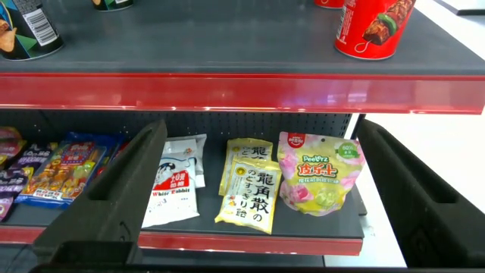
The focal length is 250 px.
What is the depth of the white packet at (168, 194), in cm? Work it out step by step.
True size ≈ 17.6 cm
Endpoints: (167, 153), (170, 221)
Size in pixels = √((170 - 167)² + (221 - 153)²) = 68 px
Depth = focal length × true size / size in pixels = 250 × 17.6 / 68 = 64.7 cm
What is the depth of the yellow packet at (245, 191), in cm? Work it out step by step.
True size ≈ 12.1 cm
Endpoints: (227, 188), (275, 198)
Size in pixels = √((275 - 227)² + (198 - 188)²) = 49 px
Depth = focal length × true size / size in pixels = 250 × 12.1 / 49 = 61.7 cm
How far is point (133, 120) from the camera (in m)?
0.732
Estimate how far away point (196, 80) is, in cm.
25.4
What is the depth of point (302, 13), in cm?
37.5
